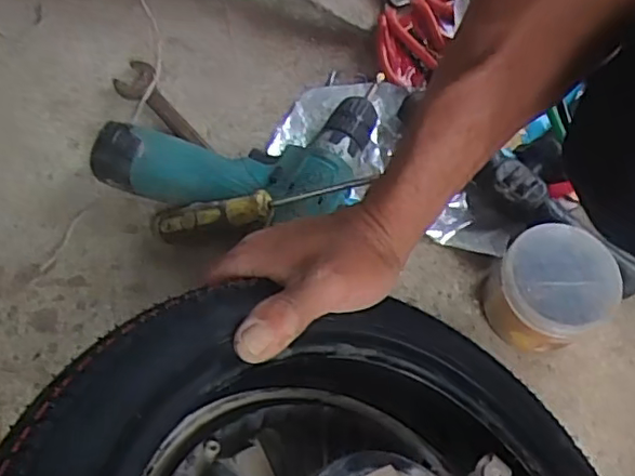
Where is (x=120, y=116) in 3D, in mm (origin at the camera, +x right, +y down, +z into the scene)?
(-183, -113, 597)

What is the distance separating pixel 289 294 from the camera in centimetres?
33.8

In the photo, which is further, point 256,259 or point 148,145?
point 148,145

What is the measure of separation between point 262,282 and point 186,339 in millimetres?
66

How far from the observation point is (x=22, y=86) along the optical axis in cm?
60.2

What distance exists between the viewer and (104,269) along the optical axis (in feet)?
1.740

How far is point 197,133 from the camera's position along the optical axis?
1.906 ft

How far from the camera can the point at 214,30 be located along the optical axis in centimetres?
62.6

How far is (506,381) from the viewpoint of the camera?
1.325ft

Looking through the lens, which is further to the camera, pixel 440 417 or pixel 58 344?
pixel 58 344

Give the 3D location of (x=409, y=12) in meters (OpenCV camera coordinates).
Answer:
(0.090, -0.220, 0.627)

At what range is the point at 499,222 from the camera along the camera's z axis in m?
0.549

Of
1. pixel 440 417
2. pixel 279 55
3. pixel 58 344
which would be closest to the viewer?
pixel 440 417

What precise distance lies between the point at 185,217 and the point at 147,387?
0.747 feet

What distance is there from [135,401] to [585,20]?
29.7cm

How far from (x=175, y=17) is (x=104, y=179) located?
192mm

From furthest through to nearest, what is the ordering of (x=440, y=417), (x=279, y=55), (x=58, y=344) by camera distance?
1. (x=279, y=55)
2. (x=58, y=344)
3. (x=440, y=417)

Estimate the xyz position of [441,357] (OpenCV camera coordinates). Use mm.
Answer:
(76, 73, 390)

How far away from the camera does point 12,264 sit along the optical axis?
20.88 inches

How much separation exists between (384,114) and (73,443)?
1.382 ft

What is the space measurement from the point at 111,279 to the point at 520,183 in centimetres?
34.5

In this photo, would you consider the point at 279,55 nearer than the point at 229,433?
No

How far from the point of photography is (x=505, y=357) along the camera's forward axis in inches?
20.10
